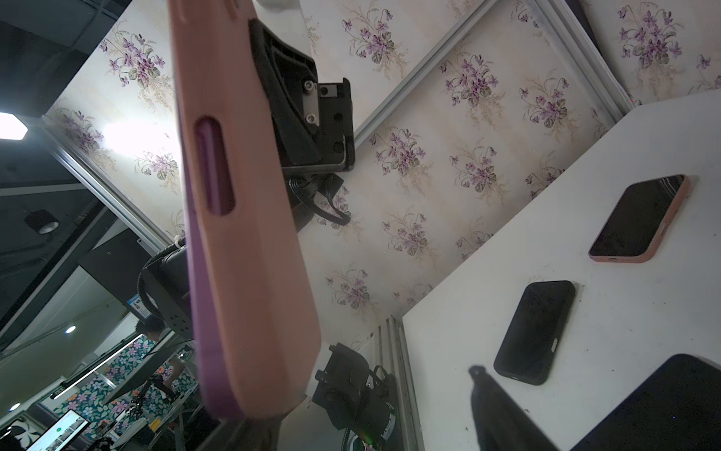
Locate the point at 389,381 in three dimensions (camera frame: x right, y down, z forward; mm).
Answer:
(58, 288, 554)

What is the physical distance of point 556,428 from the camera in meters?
0.283

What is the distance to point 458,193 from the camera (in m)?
0.715

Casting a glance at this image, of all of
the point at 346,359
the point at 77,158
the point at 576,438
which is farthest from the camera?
the point at 77,158

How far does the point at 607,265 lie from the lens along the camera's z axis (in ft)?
1.221

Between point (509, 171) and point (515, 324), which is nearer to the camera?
point (515, 324)

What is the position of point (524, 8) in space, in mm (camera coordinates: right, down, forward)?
(375, -460, 627)

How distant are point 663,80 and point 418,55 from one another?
498mm

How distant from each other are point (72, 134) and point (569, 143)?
3.998 feet

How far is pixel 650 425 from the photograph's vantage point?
226 mm

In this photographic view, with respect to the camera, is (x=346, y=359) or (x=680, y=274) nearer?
(x=680, y=274)

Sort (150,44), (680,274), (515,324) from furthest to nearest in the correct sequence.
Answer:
(150,44), (515,324), (680,274)

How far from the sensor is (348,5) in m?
0.645

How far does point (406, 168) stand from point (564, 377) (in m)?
0.510

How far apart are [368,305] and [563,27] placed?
768 mm

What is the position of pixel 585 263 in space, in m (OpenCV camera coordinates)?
(0.334, 0.053, 0.402)

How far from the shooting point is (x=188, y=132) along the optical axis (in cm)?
6.3

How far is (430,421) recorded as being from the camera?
41.3 cm

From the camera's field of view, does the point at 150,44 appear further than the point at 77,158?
No

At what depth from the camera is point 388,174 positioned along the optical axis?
715 mm

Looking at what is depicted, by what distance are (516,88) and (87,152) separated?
1.056 meters

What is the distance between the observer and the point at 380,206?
730mm

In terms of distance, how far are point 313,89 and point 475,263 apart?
560 millimetres
